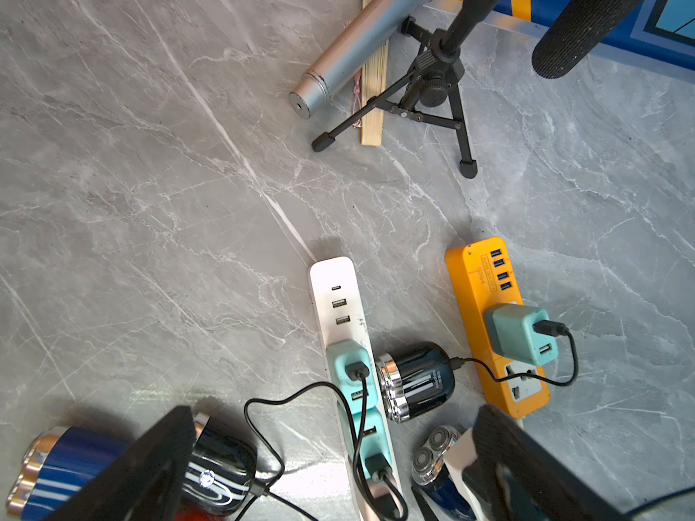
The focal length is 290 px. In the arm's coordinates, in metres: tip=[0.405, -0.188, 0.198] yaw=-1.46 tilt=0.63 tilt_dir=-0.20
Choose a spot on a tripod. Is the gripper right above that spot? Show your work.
Tripod: at (434, 74)
Spot straight below the gripper: (294, 339)
Offset right in the picture ~ 0.100 m
Offset up in the picture ~ 0.198 m
Picture right, in the arm's axes = (cos(yaw), sin(yaw)) = (cos(-1.46), sin(-1.46)) = (0.111, -0.994)
Picture up, in the arm's axes = (-sin(yaw), cos(yaw)) = (0.994, 0.111)
Move = offset right * picture right + offset up * picture up = 0.100 * (0.111, -0.994) + 0.198 * (0.994, 0.111) = (0.208, -0.077) m
New position = tip + move = (0.405, -0.188) + (0.208, -0.077) = (0.613, -0.265) m
Length of the move = sqrt(0.208**2 + (-0.077)**2) = 0.222 m
Lined up (within 0.02 m)? 0.222 >= 0.02, so no
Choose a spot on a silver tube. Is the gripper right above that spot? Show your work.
Silver tube: at (382, 17)
Spot straight below the gripper: (294, 339)
Offset right in the picture ~ 0.076 m
Offset up in the picture ~ 0.282 m
Picture right, in the arm's axes = (cos(yaw), sin(yaw)) = (cos(-1.46), sin(-1.46)) = (0.111, -0.994)
Picture up, in the arm's axes = (-sin(yaw), cos(yaw)) = (0.994, 0.111)
Move = offset right * picture right + offset up * picture up = 0.076 * (0.111, -0.994) + 0.282 * (0.994, 0.111) = (0.289, -0.044) m
New position = tip + move = (0.405, -0.188) + (0.289, -0.044) = (0.694, -0.232) m
Length of the move = sqrt(0.289**2 + (-0.044)**2) = 0.292 m
Lined up (within 0.02 m)? 0.292 >= 0.02, so no
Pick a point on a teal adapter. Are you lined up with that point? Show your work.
Teal adapter: at (517, 342)
Spot straight below the gripper: (294, 339)
Offset right in the picture ~ 0.178 m
Offset up in the picture ~ 0.001 m
Picture right, in the arm's axes = (cos(yaw), sin(yaw)) = (cos(-1.46), sin(-1.46)) = (0.111, -0.994)
Picture up, in the arm's axes = (-sin(yaw), cos(yaw)) = (0.994, 0.111)
Move = offset right * picture right + offset up * picture up = 0.178 * (0.111, -0.994) + 0.001 * (0.994, 0.111) = (0.021, -0.177) m
New position = tip + move = (0.405, -0.188) + (0.021, -0.177) = (0.426, -0.365) m
Length of the move = sqrt(0.021**2 + (-0.177)**2) = 0.178 m
Lined up (within 0.02 m)? 0.178 >= 0.02, so no
